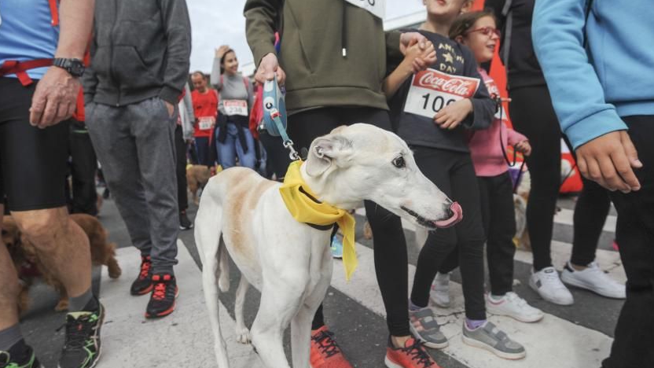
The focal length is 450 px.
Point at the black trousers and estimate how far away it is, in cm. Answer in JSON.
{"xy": [375, 214], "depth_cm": 119.2}
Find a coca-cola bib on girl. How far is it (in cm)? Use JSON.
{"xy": [437, 91], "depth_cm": 140.3}
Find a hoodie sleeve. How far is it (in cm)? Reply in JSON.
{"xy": [174, 31], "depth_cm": 177.0}
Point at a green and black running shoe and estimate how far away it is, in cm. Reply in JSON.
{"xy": [80, 344], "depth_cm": 133.3}
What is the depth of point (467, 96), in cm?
142.3
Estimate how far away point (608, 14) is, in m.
0.887
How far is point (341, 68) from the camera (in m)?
1.203
